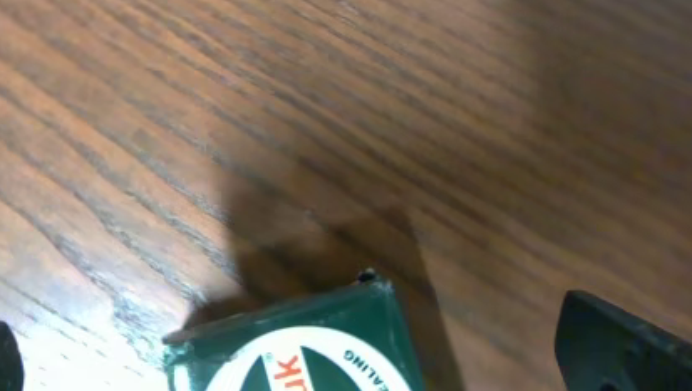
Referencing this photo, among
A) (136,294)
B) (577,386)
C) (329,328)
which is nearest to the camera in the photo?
(577,386)

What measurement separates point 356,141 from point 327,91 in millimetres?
18

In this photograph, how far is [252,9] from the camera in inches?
6.45

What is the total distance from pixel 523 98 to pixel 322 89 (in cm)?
6.0

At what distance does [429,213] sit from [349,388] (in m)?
0.06

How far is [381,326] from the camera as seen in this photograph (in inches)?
5.49

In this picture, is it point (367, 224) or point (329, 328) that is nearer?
point (329, 328)

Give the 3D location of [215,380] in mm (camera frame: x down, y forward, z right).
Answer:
(45, 133, -32)

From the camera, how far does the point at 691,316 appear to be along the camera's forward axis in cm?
17.2

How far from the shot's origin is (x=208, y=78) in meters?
0.16

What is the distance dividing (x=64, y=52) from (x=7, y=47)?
0.02 meters

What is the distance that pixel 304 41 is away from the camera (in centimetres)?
16.5

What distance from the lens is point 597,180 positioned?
0.562 feet

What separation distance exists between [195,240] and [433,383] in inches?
3.16

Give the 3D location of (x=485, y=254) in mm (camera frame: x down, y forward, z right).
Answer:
(17, 168, 40)

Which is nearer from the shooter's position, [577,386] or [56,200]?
[577,386]

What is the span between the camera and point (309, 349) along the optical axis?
13.7cm

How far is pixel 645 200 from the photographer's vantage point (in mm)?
172

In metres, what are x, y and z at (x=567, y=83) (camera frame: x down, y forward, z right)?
(-0.034, 0.172, 0.066)

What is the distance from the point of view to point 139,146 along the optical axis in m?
0.16

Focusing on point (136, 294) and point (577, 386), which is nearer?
point (577, 386)

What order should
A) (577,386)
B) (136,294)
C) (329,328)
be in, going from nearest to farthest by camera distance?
(577,386) < (329,328) < (136,294)

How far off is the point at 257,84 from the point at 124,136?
0.144 feet
